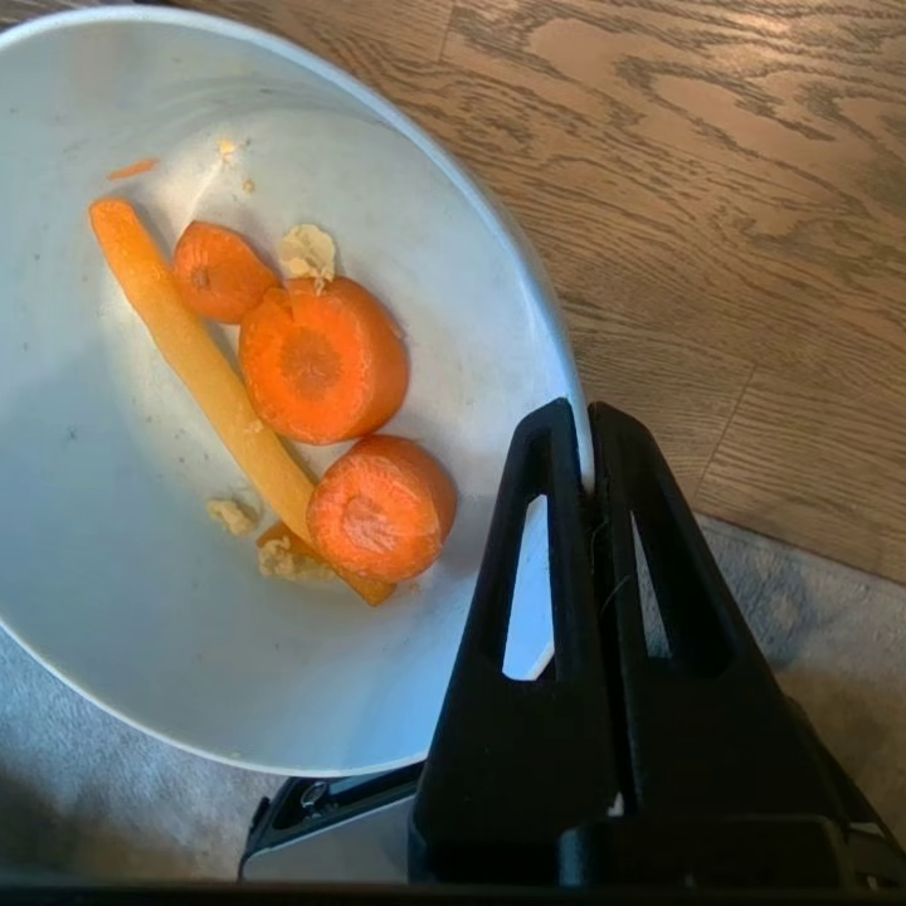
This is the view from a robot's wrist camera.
<question>Toward the dish located at 22,503: must the scraps shift left or right in the frame?
A: right
B: left</question>
<answer>B: left</answer>
<question>Is the scraps less than 0.05 metres wide?
A: No
B: Yes</question>
<answer>B: Yes</answer>
<question>Which way, up or down in the image, would the scraps have to slide to end up at the dish located at 22,503?
A: up
B: down</question>
<answer>B: down</answer>
